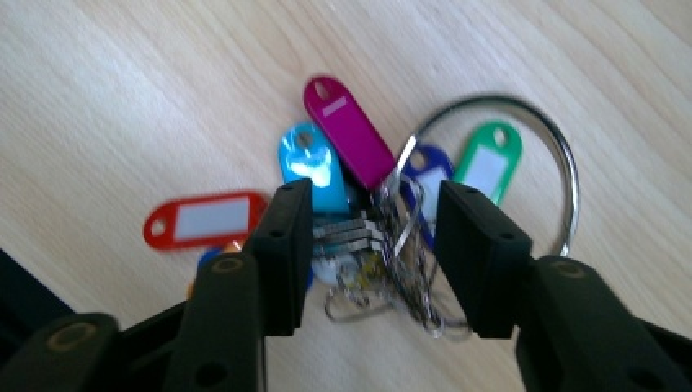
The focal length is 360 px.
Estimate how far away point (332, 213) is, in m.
0.13
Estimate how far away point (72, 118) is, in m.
0.13
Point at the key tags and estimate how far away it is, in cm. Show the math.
Pixel: (348, 129)
Edge pixels: (312, 79), (383, 179)
Span in pixels = √((383 - 312)² + (179 - 79)²) = 123 px
Physical span ≈ 4.3 cm
Distance from the camera = focal length · physical span / span in pixels = 360 · 4.3 / 123 = 12.6 cm
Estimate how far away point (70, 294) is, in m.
0.14
